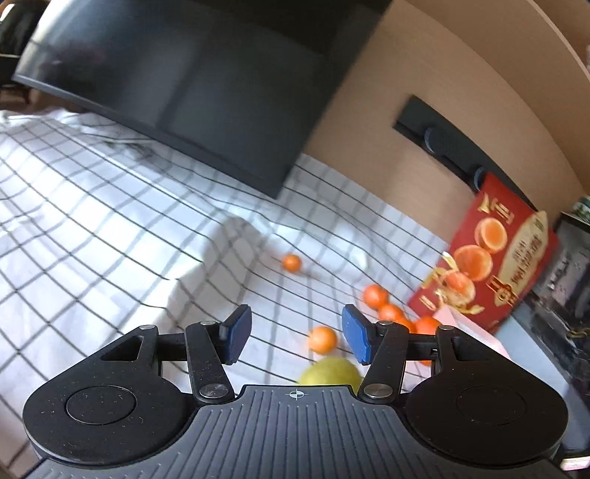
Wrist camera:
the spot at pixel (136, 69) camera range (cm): 35
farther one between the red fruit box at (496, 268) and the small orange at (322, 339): red fruit box
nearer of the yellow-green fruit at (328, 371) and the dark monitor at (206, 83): yellow-green fruit
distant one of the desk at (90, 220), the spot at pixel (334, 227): spot at pixel (334, 227)
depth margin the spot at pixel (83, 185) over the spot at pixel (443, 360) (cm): 20
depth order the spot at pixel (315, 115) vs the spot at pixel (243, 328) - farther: spot at pixel (315, 115)
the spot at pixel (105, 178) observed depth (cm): 30
